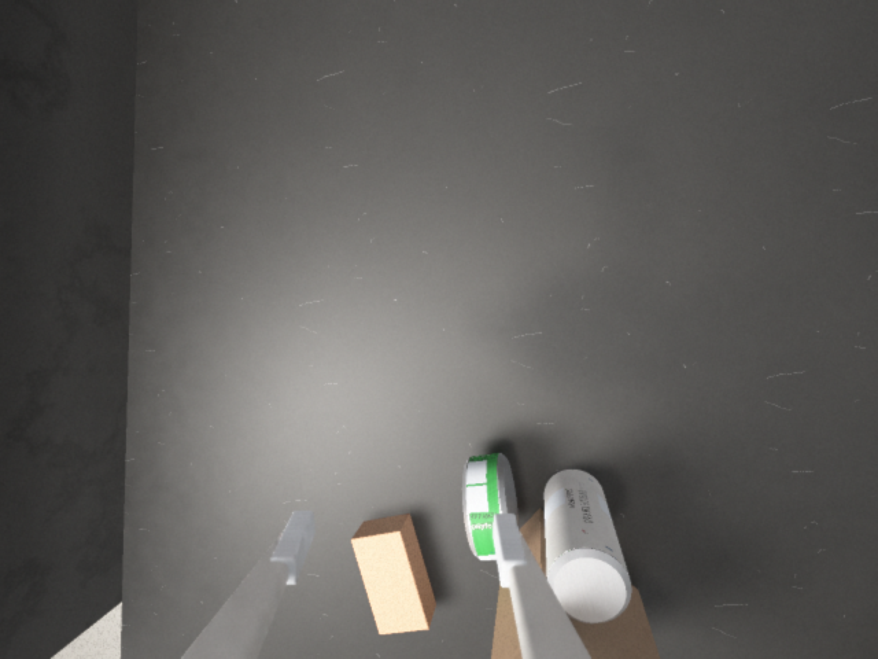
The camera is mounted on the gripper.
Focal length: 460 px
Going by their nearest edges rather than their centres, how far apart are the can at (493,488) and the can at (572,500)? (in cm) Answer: 2.6 cm
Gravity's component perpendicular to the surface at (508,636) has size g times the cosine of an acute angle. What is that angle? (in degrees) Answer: 90°
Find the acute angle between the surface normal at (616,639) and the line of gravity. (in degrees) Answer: 90°
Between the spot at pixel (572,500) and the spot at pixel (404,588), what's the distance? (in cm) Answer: 19.1 cm
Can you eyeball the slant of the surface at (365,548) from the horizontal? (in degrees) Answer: 0°
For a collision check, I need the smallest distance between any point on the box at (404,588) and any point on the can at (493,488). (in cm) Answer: 7.3 cm
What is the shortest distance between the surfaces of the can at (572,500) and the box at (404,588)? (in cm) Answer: 13.5 cm
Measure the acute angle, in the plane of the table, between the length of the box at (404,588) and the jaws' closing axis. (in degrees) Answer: 73°
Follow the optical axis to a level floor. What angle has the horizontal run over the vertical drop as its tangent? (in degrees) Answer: 14°
